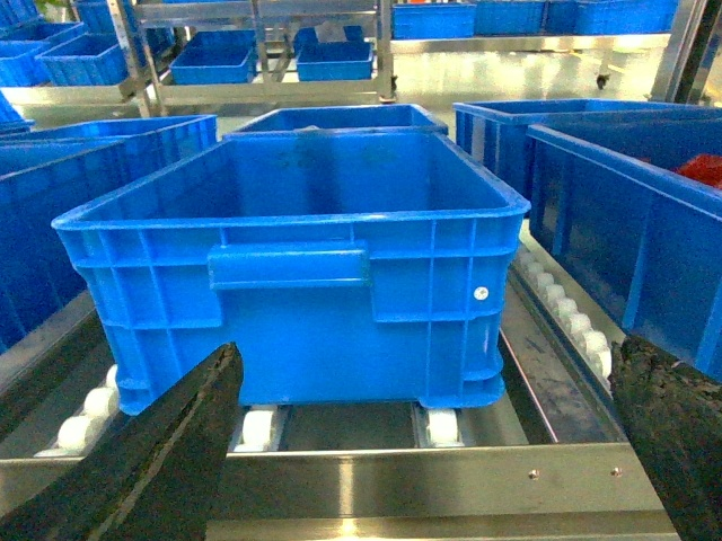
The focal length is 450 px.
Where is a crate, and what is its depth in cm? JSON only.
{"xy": [372, 233], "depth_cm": 28.8}
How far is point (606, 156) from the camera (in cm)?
45.2
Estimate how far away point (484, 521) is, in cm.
32.1
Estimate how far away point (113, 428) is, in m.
0.385
